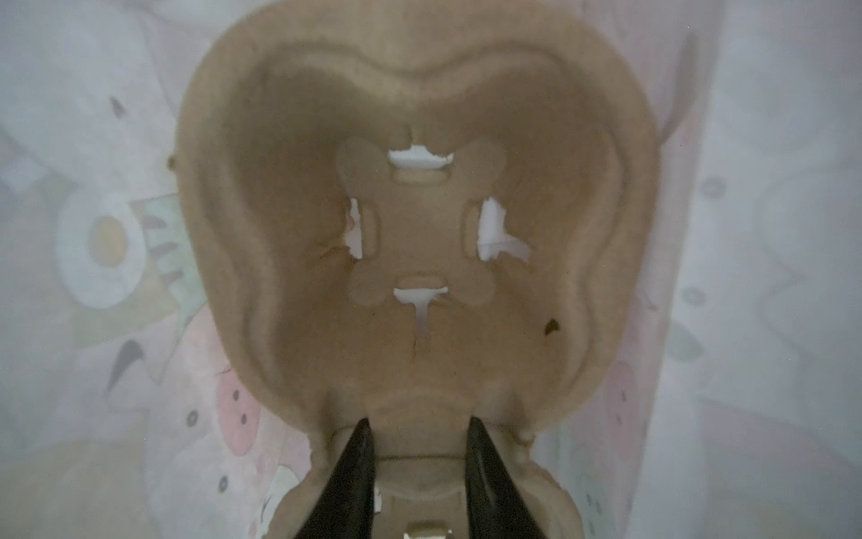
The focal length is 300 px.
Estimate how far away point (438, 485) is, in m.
0.09
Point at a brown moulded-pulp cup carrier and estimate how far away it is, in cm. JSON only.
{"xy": [419, 219], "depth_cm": 10.7}
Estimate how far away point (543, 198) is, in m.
0.09
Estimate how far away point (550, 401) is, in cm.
8.6
